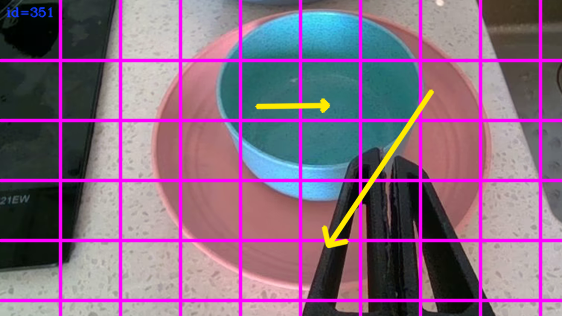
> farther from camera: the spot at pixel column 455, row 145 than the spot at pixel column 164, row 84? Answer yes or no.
No.
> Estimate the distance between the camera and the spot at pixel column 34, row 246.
29.6 cm.
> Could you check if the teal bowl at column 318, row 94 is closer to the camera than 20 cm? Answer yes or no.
No.
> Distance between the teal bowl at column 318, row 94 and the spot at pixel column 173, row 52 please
12.3 cm.
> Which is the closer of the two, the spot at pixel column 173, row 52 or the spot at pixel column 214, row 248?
The spot at pixel column 214, row 248.
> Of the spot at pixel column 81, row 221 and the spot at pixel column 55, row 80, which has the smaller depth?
The spot at pixel column 81, row 221.
